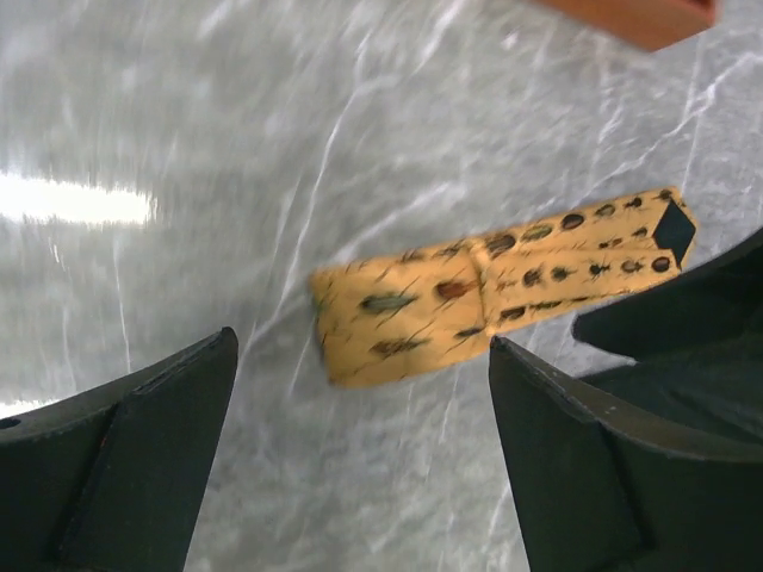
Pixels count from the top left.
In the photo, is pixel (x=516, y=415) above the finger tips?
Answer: no
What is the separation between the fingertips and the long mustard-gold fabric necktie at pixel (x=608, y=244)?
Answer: 27.1 cm
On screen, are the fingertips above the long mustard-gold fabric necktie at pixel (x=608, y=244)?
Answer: no
